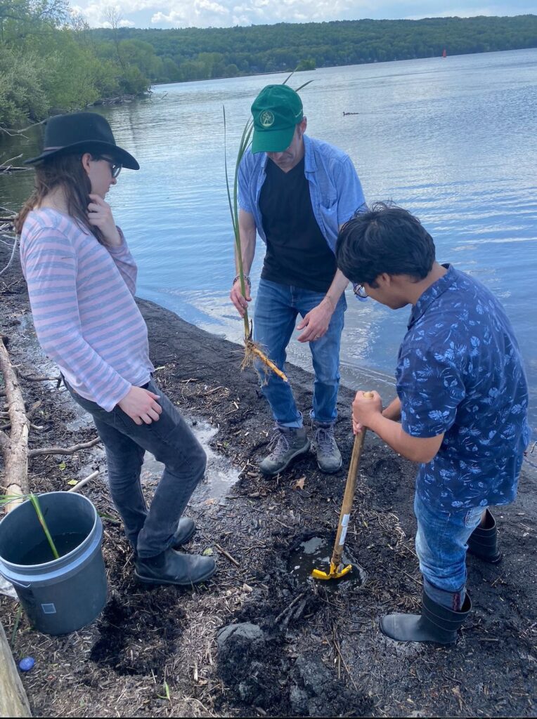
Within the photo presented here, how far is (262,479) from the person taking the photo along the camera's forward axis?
3.83m

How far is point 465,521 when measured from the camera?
86.0 inches

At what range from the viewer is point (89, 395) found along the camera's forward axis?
229 cm

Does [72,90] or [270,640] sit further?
[72,90]

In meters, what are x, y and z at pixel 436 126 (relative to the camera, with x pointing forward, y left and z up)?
(20.56, -6.46, 8.94)

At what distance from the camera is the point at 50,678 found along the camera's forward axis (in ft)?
7.70

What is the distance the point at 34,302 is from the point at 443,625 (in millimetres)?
2236

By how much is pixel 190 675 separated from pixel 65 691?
0.53 metres

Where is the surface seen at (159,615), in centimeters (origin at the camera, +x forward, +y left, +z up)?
(272, 55, -130)

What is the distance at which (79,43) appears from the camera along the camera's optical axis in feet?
198

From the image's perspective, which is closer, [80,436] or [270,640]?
[270,640]

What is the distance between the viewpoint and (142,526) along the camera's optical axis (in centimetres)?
292

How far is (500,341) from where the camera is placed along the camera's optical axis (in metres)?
1.87

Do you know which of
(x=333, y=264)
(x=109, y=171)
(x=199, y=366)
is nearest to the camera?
(x=109, y=171)

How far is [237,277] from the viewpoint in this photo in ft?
11.8

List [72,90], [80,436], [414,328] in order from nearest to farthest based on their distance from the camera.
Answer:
[414,328] → [80,436] → [72,90]

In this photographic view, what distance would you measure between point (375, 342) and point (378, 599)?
3.98 meters

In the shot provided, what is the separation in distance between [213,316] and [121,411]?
5385 mm

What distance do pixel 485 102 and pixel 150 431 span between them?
28.5 metres

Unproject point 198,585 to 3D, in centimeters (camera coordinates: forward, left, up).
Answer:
(290, 38, -123)

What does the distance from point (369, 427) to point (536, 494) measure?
2149mm

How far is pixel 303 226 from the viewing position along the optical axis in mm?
3381

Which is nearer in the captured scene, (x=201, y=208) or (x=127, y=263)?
(x=127, y=263)
